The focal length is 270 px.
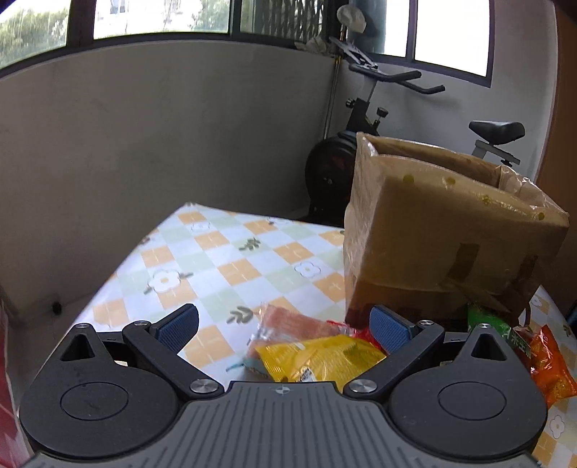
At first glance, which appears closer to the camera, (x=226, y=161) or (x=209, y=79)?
(x=209, y=79)

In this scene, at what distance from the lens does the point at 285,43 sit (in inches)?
51.10

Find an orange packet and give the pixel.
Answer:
(548, 367)

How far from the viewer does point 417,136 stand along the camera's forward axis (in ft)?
3.991

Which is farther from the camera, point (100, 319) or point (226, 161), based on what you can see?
point (226, 161)

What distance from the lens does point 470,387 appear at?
0.166 feet

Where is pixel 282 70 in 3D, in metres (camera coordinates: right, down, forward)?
(-0.021, -0.889, 1.182)

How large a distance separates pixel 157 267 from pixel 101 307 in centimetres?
13.2

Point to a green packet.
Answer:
[487,319]

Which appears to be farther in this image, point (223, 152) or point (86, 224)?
point (223, 152)

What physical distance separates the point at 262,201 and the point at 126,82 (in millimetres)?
938

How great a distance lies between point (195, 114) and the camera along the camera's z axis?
1.007 metres

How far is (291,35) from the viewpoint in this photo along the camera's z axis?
132.9 cm

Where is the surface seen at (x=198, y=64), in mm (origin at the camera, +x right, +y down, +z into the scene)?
(-371, -749, 900)

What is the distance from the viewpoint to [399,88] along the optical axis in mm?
1213

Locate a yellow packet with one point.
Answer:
[317,360]

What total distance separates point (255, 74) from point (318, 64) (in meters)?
0.454

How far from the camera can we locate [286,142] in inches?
55.24

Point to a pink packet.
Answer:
(289, 322)

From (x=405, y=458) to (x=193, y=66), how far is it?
122.6 centimetres

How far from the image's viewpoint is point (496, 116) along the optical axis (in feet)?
2.888
